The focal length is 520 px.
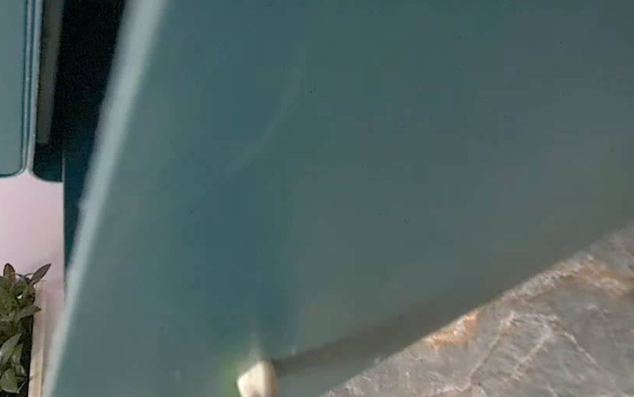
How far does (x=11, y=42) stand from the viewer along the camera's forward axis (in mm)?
129

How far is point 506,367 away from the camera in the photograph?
186mm

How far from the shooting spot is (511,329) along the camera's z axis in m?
0.18

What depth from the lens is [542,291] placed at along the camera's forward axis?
17.3cm

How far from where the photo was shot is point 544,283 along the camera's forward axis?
173 millimetres

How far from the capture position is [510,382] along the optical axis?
0.18 m

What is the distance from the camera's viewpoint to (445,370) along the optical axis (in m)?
0.21

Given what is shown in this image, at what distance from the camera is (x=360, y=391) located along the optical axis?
255 millimetres
